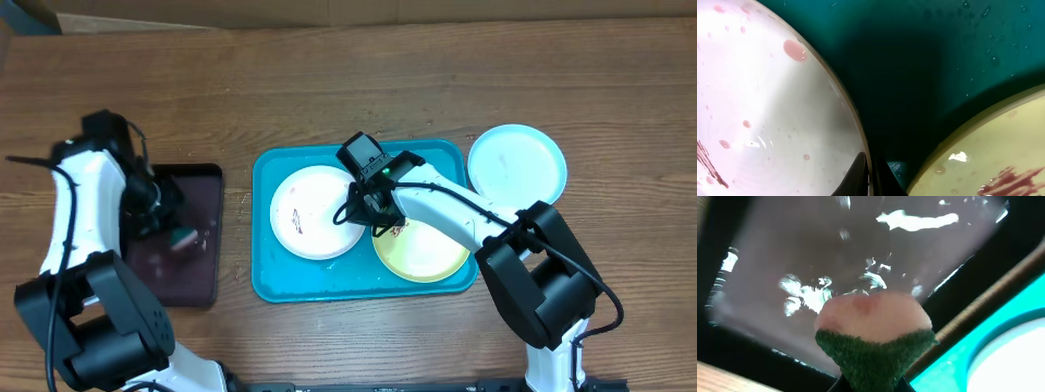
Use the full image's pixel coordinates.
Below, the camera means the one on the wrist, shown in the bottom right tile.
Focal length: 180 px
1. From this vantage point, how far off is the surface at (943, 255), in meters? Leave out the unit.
0.158
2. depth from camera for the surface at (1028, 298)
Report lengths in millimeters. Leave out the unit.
181
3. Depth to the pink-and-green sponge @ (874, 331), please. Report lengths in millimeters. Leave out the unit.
70
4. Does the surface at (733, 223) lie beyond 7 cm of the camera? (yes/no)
yes
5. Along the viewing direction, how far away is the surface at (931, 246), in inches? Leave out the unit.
6.1
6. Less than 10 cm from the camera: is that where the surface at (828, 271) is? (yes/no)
no
